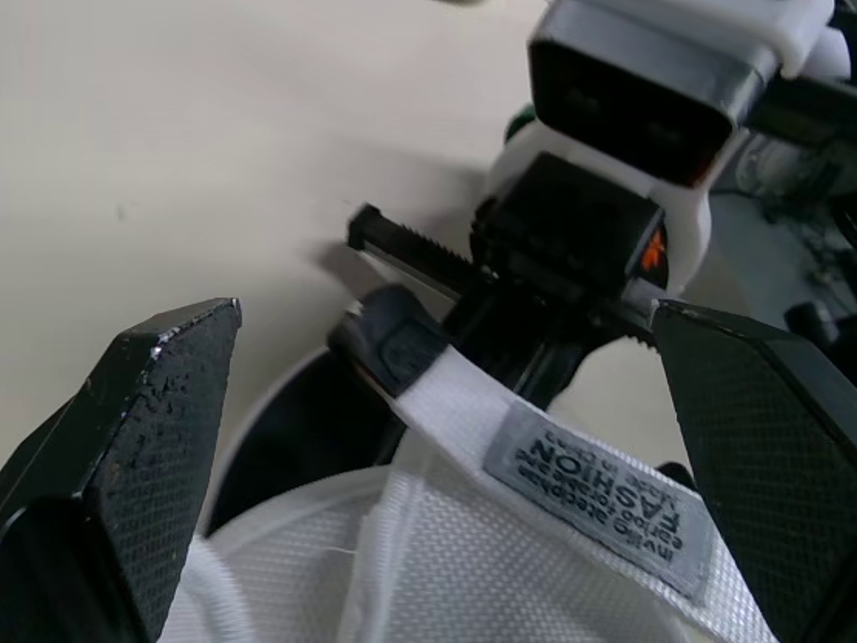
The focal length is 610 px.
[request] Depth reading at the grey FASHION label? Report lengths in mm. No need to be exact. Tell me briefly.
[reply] Roughly 106 millimeters from the viewpoint.
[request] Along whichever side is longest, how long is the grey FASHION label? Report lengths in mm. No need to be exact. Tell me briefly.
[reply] Looks like 41 millimeters.
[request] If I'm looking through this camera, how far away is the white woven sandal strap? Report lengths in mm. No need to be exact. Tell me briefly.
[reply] I'd estimate 114 millimeters.
